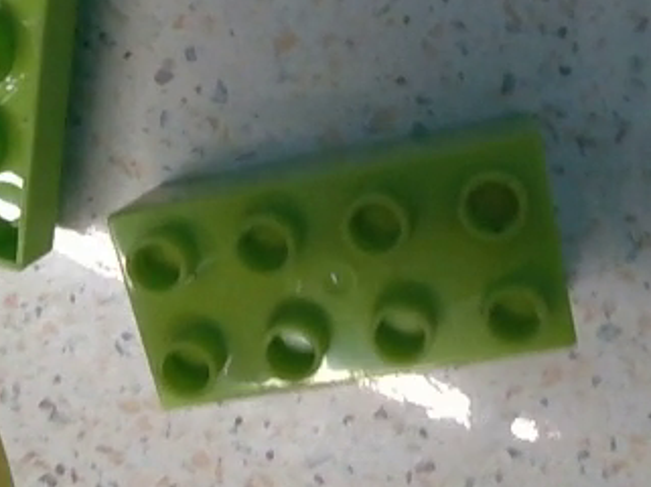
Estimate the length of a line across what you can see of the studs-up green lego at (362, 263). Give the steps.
Physical span ~ 6.3 cm
Edge pixels: (132, 305), (558, 229)
Span in the image = sqrt((558 - 132)**2 + (305 - 229)**2) = 433 px
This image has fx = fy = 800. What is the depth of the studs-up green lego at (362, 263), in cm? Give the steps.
Depth = focal length * physical span / span in the image = 800 * 6.3 / 433 = 11.6 cm
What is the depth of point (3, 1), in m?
0.121
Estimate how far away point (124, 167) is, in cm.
13.4
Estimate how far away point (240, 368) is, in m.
0.119
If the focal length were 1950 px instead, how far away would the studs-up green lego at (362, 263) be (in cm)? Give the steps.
Depth = focal length * physical span / span in the image = 1950 * 6.3 / 433 = 28.4 cm
